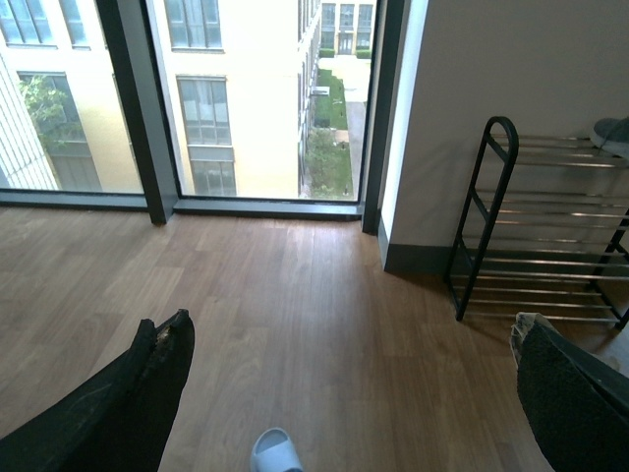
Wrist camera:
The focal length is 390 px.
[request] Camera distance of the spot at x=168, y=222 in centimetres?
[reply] Maybe 139 centimeters.
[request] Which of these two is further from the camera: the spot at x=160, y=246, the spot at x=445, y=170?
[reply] That's the spot at x=160, y=246.
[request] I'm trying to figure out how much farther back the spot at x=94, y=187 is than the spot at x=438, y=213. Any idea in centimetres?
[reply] Approximately 53 centimeters.
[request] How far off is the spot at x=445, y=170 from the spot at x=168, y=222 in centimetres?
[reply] Roughly 94 centimeters.
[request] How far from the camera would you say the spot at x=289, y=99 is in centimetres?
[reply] The spot at x=289, y=99 sits about 137 centimeters away.
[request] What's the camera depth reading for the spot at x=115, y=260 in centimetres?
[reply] Estimated at 119 centimeters.
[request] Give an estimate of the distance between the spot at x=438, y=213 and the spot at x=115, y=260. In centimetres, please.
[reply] The distance is about 96 centimeters.
